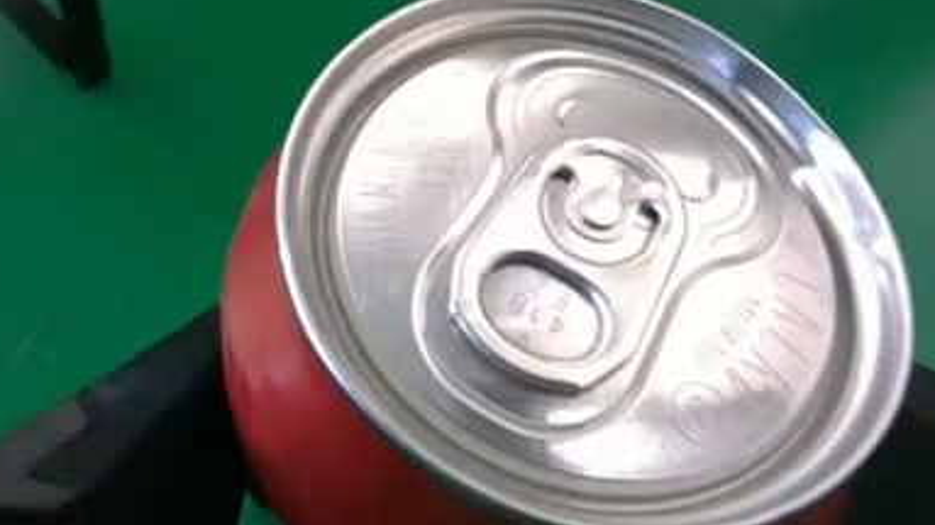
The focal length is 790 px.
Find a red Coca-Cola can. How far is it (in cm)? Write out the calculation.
Location: (565, 296)
Opposite edges: (223, 302), (909, 302)
Apparent size = 909 - 223 = 686 px
Actual size ~ 6.8 cm
Distance = focal length * actual size / apparent size = 790 * 6.8 / 686 = 7.8 cm
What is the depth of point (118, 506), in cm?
6.2
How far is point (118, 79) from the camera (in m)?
0.239
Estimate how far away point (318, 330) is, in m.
0.067
